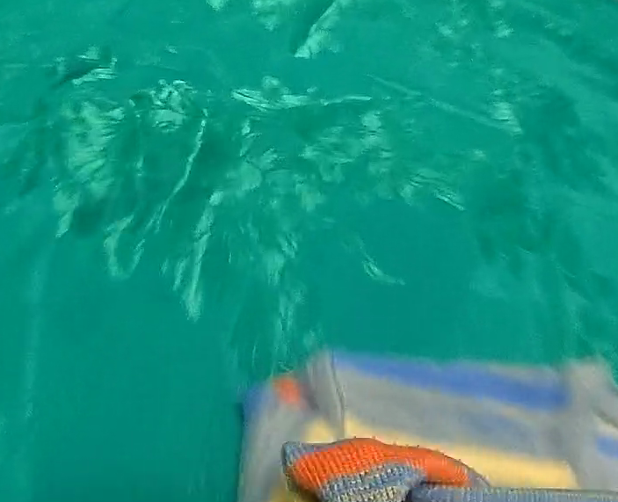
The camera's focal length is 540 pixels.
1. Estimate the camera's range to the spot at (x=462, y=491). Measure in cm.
13.9 centimetres, roughly.
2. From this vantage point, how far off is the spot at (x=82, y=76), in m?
The camera is 0.233 metres from the spot at (x=82, y=76).
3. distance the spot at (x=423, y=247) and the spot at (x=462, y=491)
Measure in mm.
Estimated: 104 millimetres.
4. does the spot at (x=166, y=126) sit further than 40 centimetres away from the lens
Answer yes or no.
No
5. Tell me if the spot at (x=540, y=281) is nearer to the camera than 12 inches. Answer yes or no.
Yes
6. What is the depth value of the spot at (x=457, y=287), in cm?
Depth: 20.7 centimetres.
